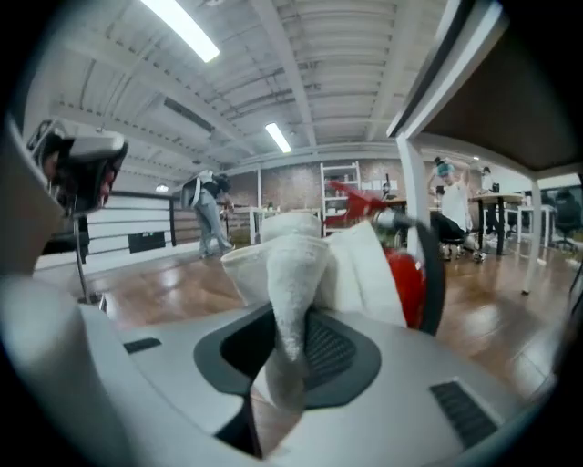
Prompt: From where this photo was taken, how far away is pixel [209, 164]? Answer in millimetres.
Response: 4241 millimetres.

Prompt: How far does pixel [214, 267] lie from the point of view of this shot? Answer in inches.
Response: 52 inches.

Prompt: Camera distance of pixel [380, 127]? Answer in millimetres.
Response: 2680 millimetres.

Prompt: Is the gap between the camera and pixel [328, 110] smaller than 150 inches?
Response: Yes.

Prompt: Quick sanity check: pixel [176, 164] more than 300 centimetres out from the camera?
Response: Yes.

